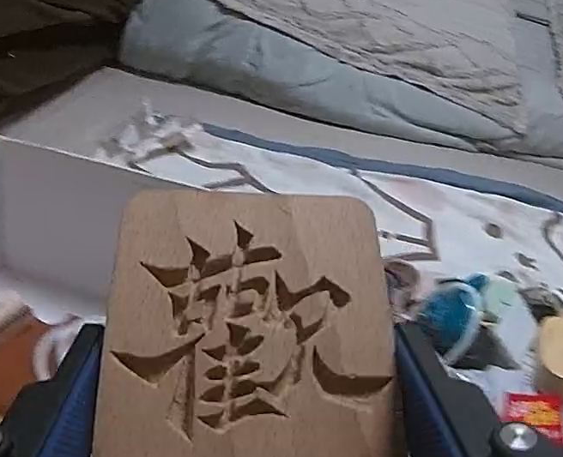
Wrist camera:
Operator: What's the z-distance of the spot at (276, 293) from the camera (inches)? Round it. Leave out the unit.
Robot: 5
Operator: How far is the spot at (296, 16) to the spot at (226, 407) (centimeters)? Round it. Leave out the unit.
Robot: 87
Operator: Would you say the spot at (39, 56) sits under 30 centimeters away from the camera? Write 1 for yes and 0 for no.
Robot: 0
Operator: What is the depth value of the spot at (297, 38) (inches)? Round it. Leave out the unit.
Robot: 34
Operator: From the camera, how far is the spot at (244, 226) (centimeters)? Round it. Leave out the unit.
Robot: 12
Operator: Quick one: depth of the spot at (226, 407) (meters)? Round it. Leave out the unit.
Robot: 0.10
